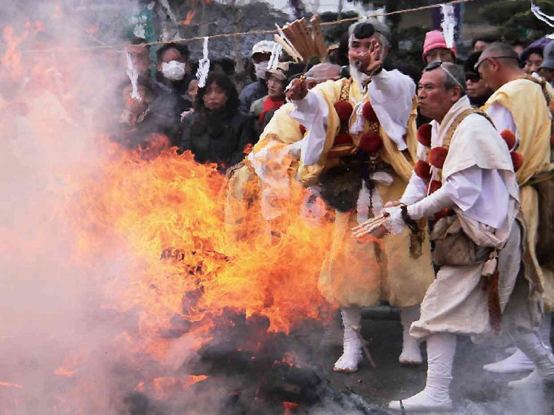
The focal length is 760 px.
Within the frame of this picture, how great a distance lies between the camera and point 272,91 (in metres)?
7.69

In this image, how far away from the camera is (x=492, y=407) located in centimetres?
483

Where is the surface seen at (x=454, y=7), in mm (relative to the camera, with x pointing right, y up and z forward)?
(1871, 2115, 8031)

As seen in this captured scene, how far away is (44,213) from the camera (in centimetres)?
598

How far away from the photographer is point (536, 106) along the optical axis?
16.6ft

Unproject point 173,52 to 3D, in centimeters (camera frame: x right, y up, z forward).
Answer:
(-123, 185, 906)

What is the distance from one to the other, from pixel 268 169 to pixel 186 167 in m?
0.67

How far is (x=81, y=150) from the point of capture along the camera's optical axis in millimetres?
6766

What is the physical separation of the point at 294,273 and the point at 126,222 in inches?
51.9

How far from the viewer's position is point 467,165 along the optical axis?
14.3 ft

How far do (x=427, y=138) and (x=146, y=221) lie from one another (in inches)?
80.0

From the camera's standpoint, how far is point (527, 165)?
515cm

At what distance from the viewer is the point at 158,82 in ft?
30.0

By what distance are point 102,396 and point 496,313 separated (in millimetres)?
2465

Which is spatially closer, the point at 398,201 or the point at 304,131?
the point at 398,201

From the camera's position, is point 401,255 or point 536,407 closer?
point 536,407

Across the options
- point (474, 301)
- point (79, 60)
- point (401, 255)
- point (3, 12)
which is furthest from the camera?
point (79, 60)

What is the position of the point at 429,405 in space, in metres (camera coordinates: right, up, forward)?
(0.95, -1.24, 4.76)

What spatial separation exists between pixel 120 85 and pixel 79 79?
0.64m

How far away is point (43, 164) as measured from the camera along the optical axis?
21.3 ft

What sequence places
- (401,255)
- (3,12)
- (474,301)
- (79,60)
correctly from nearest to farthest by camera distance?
(474,301) → (401,255) → (3,12) → (79,60)

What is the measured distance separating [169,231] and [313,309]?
4.98ft

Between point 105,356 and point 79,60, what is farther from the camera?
point 79,60
